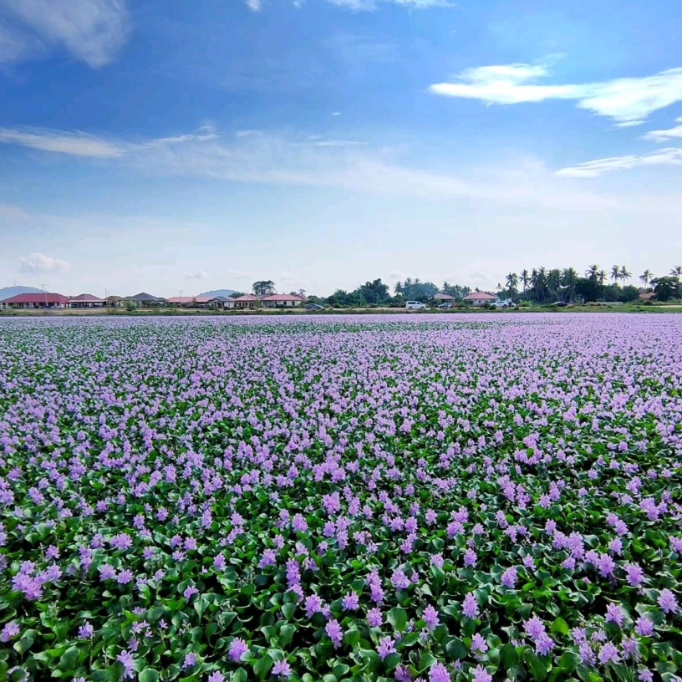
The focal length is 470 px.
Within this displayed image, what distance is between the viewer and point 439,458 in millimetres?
4999

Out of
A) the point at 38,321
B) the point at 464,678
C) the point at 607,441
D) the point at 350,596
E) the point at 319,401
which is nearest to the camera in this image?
the point at 464,678

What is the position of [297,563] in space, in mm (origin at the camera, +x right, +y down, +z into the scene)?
(-275, 1446, 3036)

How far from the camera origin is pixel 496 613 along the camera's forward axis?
256 cm

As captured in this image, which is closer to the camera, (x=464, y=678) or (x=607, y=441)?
(x=464, y=678)

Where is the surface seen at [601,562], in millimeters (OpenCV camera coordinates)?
(1609, 1368, 2840)

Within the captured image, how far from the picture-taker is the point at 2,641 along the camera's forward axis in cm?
249

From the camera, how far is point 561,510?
3657 millimetres

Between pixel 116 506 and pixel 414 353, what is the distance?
1013 centimetres

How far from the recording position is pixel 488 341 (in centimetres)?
1588

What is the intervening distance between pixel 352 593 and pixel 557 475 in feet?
9.17

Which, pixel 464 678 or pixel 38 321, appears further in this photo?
pixel 38 321

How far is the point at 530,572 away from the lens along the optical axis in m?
2.96

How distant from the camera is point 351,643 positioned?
93.0 inches

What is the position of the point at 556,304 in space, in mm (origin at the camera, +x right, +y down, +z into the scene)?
(27339, -4512, 59319)

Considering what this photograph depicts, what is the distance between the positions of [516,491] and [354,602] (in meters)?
2.05

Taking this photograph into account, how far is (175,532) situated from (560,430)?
4.58 m

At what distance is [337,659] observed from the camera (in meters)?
2.27

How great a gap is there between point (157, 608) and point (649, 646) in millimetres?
2588

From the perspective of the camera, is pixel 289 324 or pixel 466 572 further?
pixel 289 324

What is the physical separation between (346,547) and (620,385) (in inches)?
279

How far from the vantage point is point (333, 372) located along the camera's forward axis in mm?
10237

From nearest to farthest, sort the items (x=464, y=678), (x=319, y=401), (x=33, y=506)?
(x=464, y=678), (x=33, y=506), (x=319, y=401)
